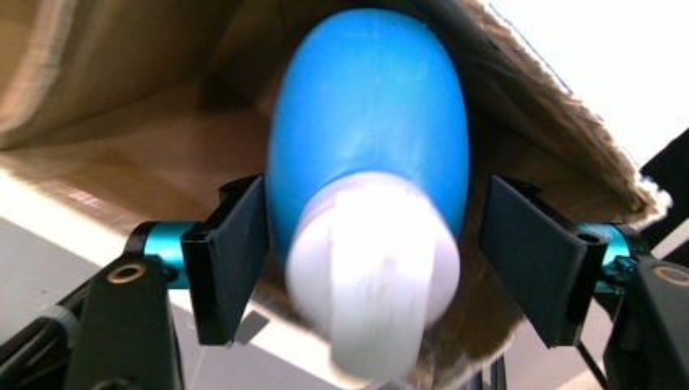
**Which has the lower depth value, the surface at (654, 135) or the surface at (158, 145)? Tell me briefly.**
The nearer one is the surface at (158, 145).

**What is the Euclidean distance between the surface at (119, 121) and the surface at (602, 88)? Tell me briefly.**
~29.1 cm

**Depth to the surface at (602, 88), please. Tell me briefly.**
It's roughly 24.3 cm from the lens.

**How far is the surface at (519, 46) from the surface at (216, 75)? Tell me briefly.**
20.1 cm

**Depth to the surface at (551, 254), please. Tell me briefly.**
7.5 cm from the camera.

**Tell me how far into the scene the surface at (216, 75) sits, measured from the camera. Tell me briefly.**
The surface at (216, 75) sits about 23.3 cm away.

**what is distance of the surface at (519, 46) to the camera
Tell me briefly.**
About 8.4 cm from the camera.

